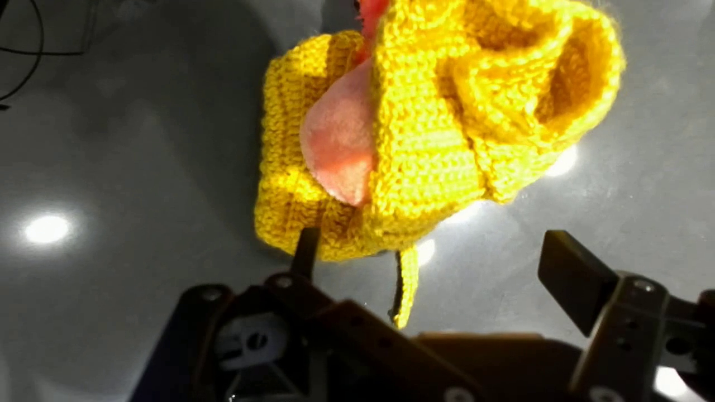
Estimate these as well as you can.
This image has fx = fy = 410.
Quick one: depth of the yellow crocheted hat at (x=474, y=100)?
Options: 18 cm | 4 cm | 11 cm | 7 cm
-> 18 cm
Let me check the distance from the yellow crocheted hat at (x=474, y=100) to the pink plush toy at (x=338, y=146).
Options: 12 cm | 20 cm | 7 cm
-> 7 cm
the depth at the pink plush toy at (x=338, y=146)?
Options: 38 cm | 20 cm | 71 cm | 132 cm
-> 20 cm
